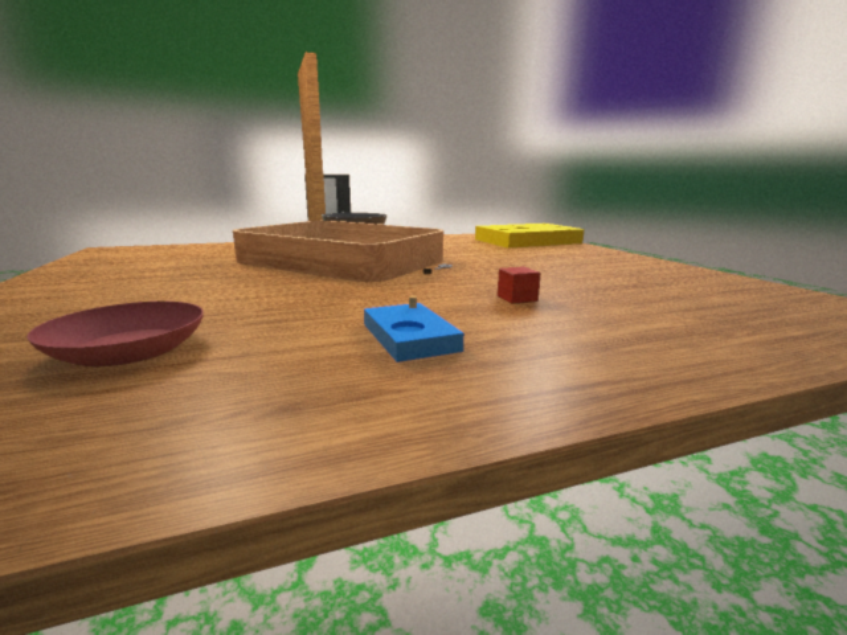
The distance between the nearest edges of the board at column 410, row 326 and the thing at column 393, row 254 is 18 cm.
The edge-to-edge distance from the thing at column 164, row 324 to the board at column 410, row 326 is 14 cm.
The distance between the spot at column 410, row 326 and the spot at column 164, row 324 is 24 cm.
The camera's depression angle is 18 deg.
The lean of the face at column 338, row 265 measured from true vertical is 0 deg.
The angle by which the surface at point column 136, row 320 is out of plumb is 47 deg.
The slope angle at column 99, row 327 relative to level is 43 deg.
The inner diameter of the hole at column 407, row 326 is 3 cm.
